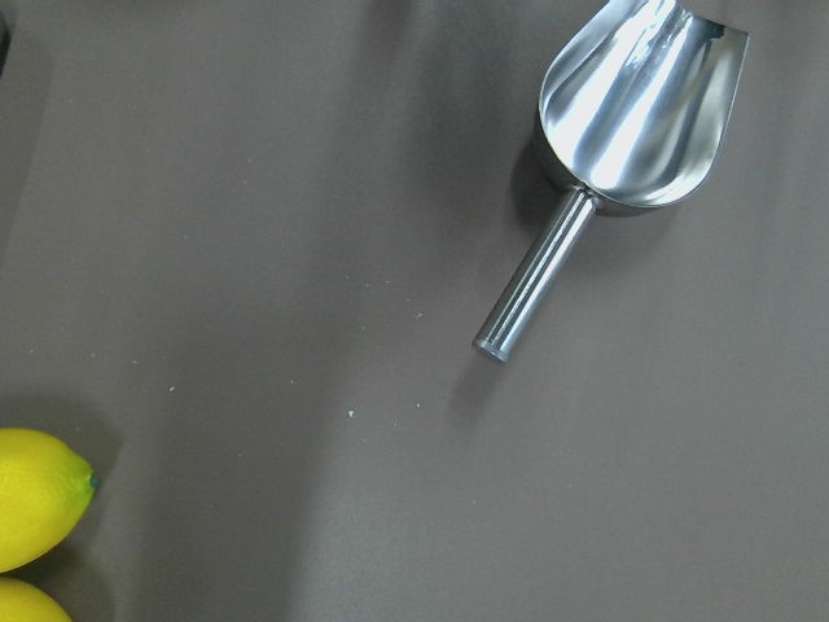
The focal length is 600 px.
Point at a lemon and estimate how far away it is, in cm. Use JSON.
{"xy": [33, 499], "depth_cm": 27.4}
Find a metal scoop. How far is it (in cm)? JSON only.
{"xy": [635, 117], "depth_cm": 31.6}
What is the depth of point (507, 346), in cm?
27.8
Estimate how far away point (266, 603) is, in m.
0.323
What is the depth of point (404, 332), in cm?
33.3
